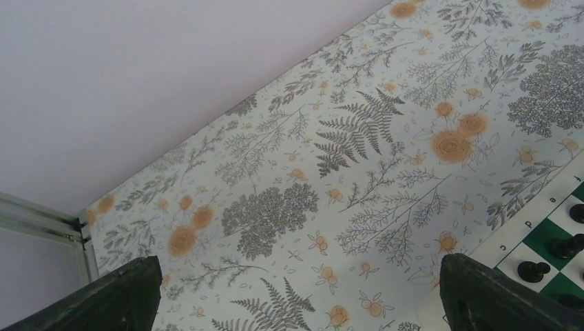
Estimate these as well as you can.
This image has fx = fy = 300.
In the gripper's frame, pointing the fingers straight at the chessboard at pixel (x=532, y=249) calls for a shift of 23.1 cm right and 12.7 cm down.
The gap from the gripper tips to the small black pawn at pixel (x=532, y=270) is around 29.2 cm.
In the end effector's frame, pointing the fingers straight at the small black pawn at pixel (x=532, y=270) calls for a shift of 21.9 cm right and 13.4 cm down.
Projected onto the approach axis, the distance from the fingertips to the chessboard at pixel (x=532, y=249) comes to 15.9 cm.
